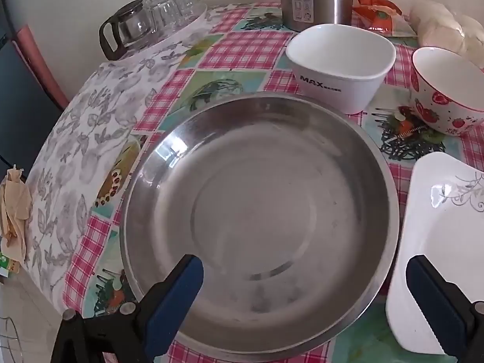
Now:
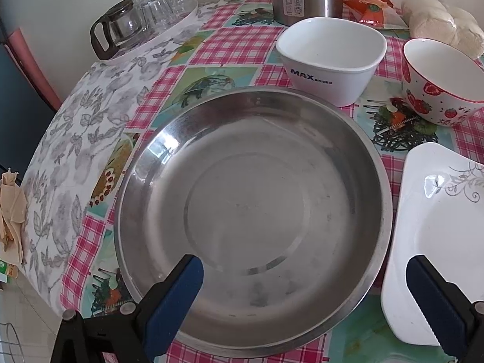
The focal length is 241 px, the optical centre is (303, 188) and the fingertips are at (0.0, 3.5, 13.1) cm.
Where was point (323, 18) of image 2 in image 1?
[333, 24]
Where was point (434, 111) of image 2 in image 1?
[442, 120]
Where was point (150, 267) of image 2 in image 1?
[156, 270]
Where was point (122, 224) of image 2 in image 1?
[128, 225]
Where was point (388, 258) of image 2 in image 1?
[394, 266]
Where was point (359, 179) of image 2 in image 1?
[365, 187]
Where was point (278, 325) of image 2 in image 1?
[281, 331]
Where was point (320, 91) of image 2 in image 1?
[329, 98]
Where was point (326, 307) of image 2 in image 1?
[330, 314]
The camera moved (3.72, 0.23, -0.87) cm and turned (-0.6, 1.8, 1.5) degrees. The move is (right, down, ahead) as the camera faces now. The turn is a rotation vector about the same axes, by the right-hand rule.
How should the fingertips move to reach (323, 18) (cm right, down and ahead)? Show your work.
Match in image 1: (333, 24)
Lens distortion: too large to triangulate
Depth by eye: about 23.6 cm
Right of the camera: about 2.5 cm
Down from the camera: about -20.4 cm
From the fingertips = (right, down, depth) - fingertips = (2.5, -20.4, 23.6) - (0.0, 3.5, 13.1) = (2.5, -23.9, 10.5) cm
Between the fingers? no
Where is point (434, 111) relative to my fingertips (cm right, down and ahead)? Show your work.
Match in image 1: (442, 120)
Lens distortion: too large to triangulate
Depth by eye: about 21.3 cm
Right of the camera: about 13.5 cm
Down from the camera: about -7.9 cm
From the fingertips = (right, down, depth) - fingertips = (13.5, -7.9, 21.3) - (0.0, 3.5, 13.1) = (13.5, -11.4, 8.2) cm
Between the fingers? no
